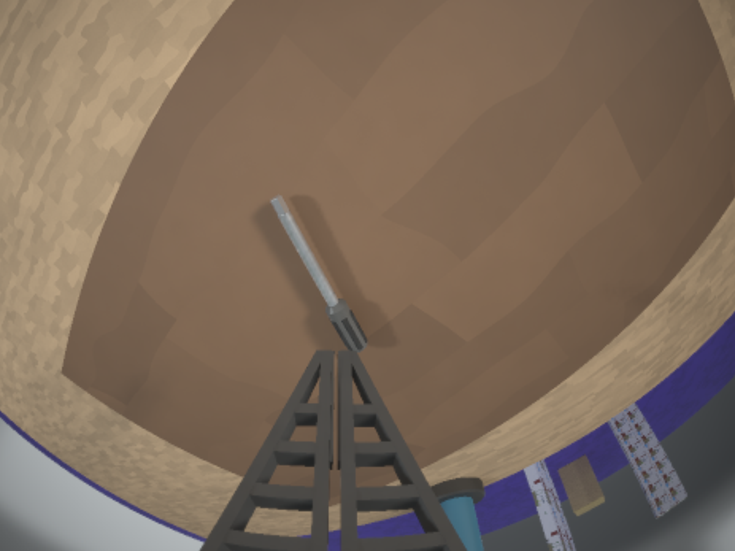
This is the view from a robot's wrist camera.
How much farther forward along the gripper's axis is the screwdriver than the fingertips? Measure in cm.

9.3 centimetres

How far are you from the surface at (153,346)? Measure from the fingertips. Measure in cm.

21.6 centimetres

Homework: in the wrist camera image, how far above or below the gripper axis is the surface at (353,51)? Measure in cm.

up: 9.7 centimetres

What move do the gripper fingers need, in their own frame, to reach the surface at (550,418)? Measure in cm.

right: 24.1 centimetres, down: 23.3 centimetres, forward: 10.6 centimetres

